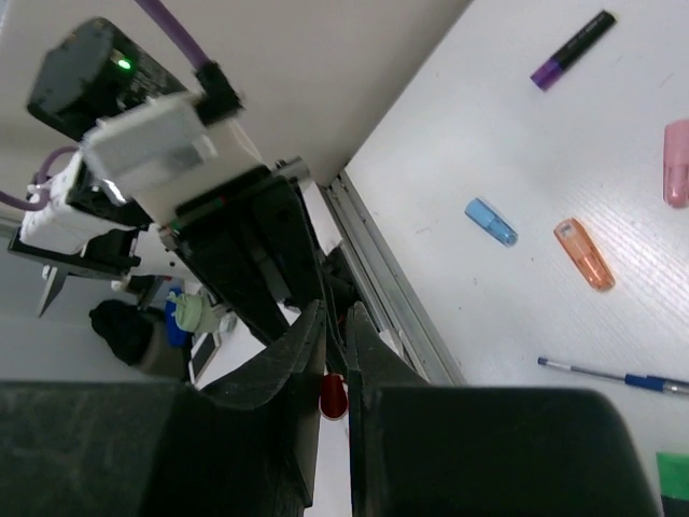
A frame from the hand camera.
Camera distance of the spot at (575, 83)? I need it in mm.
514 mm
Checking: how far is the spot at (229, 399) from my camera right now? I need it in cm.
6.9 cm
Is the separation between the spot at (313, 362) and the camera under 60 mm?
No
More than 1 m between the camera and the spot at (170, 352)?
Yes
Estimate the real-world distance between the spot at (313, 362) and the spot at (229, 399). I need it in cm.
2.4 cm
